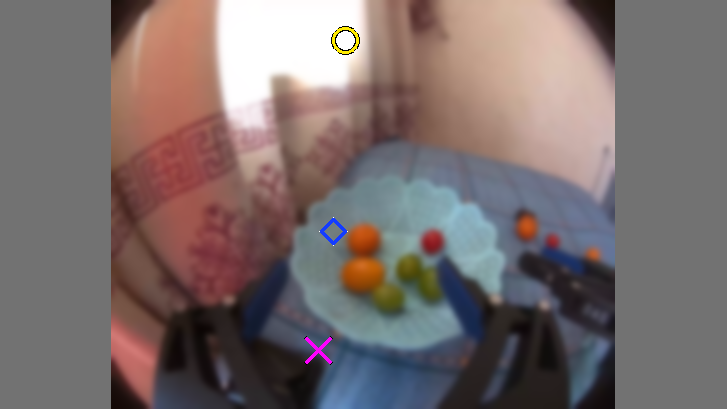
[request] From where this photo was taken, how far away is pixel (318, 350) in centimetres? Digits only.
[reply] 13.9
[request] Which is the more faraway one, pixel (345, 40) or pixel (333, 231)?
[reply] pixel (345, 40)
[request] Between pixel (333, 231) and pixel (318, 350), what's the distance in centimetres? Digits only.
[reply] 13.7
